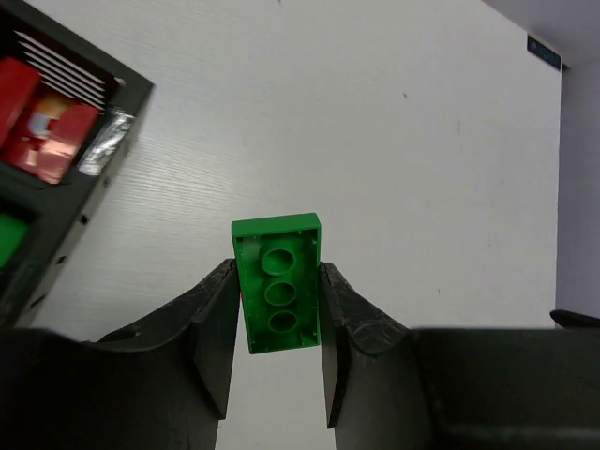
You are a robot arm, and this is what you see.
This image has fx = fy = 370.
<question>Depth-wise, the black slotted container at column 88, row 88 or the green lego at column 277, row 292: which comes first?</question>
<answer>the green lego</answer>
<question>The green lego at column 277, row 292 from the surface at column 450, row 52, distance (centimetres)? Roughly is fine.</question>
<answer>56 centimetres</answer>
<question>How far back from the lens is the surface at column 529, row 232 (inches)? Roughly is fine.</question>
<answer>25 inches</answer>
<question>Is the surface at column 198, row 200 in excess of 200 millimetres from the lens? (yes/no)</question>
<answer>yes</answer>
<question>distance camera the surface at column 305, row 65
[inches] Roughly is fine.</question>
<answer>17 inches</answer>
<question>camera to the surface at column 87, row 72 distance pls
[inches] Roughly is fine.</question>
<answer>9 inches</answer>
